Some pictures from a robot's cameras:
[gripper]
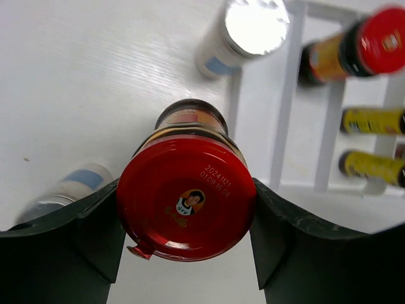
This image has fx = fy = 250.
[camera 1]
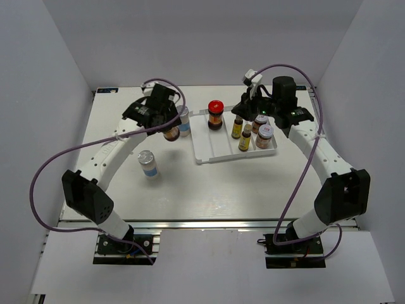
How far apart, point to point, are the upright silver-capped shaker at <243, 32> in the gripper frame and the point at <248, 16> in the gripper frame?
0.013 m
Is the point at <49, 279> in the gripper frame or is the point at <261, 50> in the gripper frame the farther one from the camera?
the point at <261, 50> in the gripper frame
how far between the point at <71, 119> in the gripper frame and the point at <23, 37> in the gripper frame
Best guess: 0.113 m.
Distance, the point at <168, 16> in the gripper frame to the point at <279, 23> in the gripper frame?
~0.179 m
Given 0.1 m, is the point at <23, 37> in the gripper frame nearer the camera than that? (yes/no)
No
